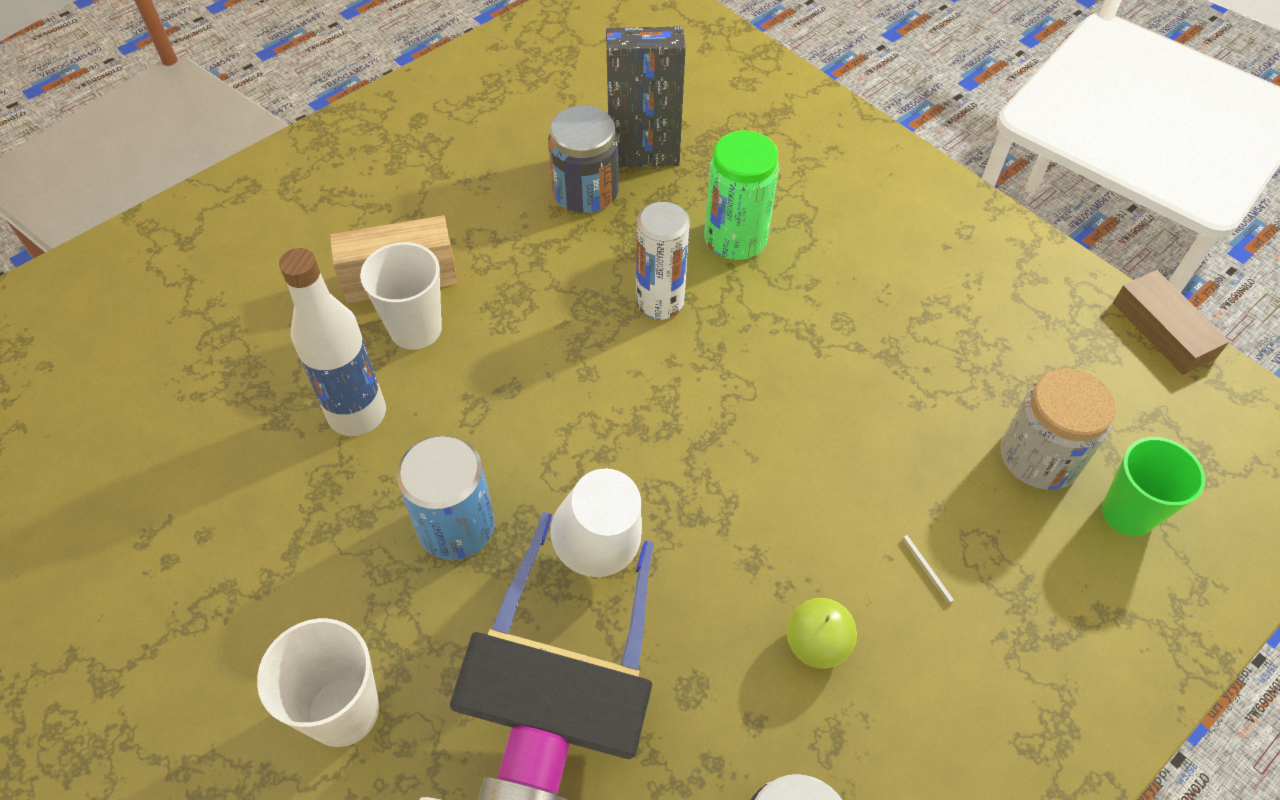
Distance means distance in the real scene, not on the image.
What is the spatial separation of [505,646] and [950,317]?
615mm

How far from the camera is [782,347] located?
1129 millimetres

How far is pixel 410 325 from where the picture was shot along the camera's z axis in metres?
1.079

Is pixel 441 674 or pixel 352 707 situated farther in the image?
pixel 441 674

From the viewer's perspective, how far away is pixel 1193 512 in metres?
1.022

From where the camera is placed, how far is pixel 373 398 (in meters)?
1.038

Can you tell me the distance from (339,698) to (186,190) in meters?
0.671

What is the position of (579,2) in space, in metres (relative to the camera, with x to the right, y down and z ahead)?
(-0.084, -0.549, 1.456)

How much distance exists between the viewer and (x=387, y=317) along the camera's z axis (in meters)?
1.071

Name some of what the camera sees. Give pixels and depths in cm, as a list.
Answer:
- bottle [331,349]: 94.7 cm
- cup [1156,477]: 100.1 cm

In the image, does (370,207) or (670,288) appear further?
(370,207)

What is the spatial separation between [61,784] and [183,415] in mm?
364

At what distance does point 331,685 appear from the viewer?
91.7 cm

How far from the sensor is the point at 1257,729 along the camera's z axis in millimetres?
1733

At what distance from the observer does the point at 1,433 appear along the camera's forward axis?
1061 mm

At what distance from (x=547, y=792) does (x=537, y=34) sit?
1.006 metres

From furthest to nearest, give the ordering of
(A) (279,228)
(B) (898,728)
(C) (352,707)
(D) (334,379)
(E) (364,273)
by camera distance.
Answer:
(A) (279,228)
(E) (364,273)
(D) (334,379)
(B) (898,728)
(C) (352,707)

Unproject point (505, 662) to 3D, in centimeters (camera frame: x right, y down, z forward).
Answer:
(-10.7, 20.9, 84.0)
